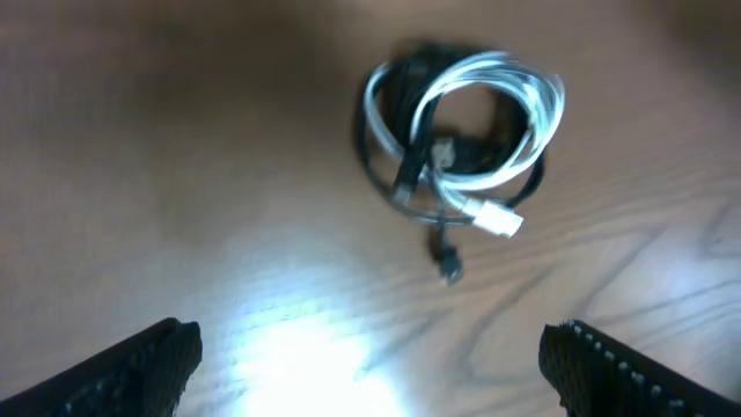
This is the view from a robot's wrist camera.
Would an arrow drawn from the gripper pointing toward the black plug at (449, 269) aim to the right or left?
right
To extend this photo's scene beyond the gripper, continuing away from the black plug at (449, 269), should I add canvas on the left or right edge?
left
